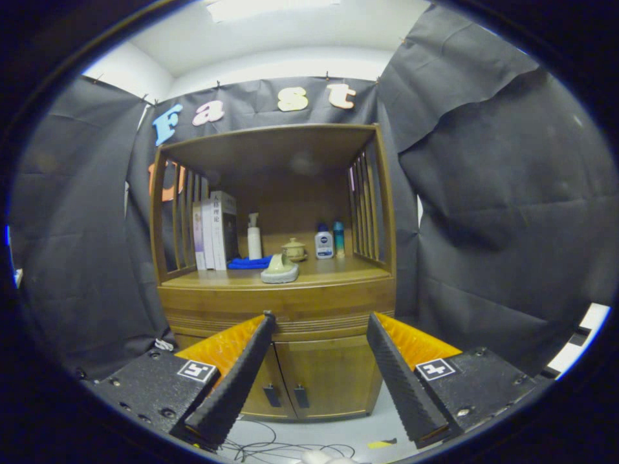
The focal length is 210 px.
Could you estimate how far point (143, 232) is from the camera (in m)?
0.999

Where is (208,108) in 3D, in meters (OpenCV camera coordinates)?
(-0.724, -0.999, 1.070)

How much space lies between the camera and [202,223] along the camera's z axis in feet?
1.948

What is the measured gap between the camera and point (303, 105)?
116.5cm

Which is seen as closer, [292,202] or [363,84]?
[292,202]

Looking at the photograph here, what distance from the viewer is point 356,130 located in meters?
0.441

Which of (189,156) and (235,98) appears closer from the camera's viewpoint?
(189,156)

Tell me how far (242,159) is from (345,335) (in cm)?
61.1

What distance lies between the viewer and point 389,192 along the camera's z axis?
1.331 ft

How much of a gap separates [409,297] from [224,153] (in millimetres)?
1142

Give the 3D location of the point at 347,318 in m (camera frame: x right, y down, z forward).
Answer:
(0.077, 0.209, 0.400)

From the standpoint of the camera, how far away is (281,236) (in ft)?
2.501

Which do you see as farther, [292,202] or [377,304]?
[292,202]

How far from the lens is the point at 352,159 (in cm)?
64.3

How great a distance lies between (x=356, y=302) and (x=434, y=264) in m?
0.670

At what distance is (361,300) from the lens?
401mm

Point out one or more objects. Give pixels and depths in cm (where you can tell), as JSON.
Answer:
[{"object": "wooden cabinet", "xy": [282, 309], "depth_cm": 39.6}, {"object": "countertop", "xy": [326, 271]}]

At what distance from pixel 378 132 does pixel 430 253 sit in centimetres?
74.5
